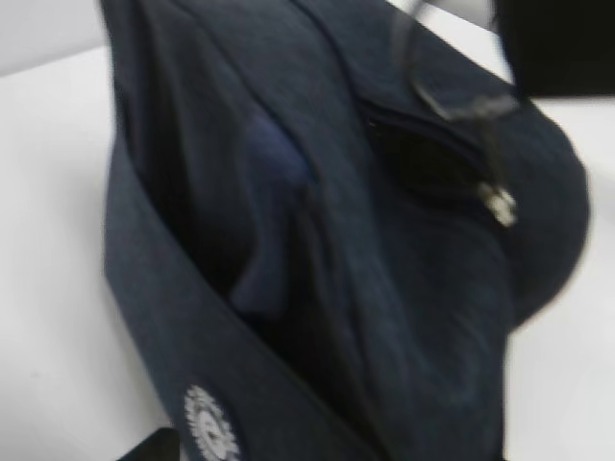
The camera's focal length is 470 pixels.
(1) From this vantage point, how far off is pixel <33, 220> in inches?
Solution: I'd estimate 12.7 in.
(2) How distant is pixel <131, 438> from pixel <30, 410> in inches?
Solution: About 2.3 in, straight-line.
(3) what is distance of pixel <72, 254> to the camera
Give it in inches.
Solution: I'd say 12.3 in.
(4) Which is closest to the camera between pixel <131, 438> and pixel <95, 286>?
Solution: That would be pixel <131, 438>.
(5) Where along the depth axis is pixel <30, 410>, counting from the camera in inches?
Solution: Pixel <30, 410> sits about 10.2 in away.
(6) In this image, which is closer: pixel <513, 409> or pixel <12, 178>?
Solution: It looks like pixel <513, 409> is nearer.
